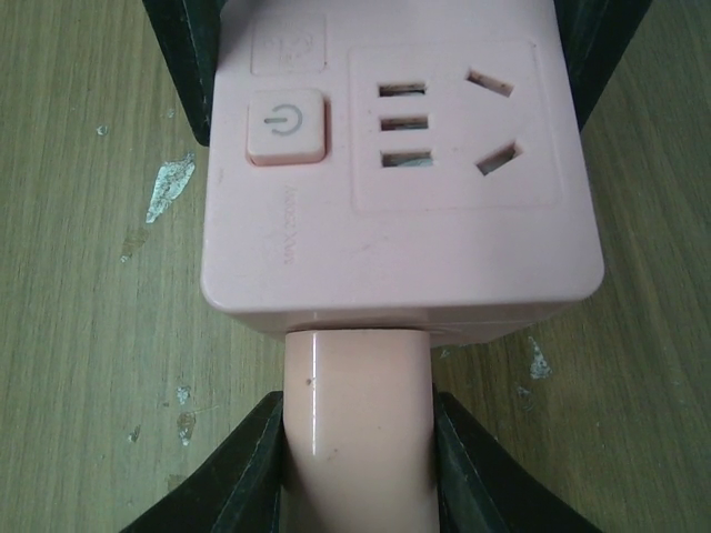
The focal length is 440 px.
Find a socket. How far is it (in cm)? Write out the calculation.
Location: (440, 219)
Edge pixels: (208, 172), (584, 172)
Size in pixels = 584 - 208 = 376 px
True size ≈ 5.8 cm
Depth = focal length × true size / size in pixels = 440 × 5.8 / 376 = 6.8 cm
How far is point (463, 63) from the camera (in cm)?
7.1
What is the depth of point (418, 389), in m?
0.075
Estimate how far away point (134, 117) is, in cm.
17.4
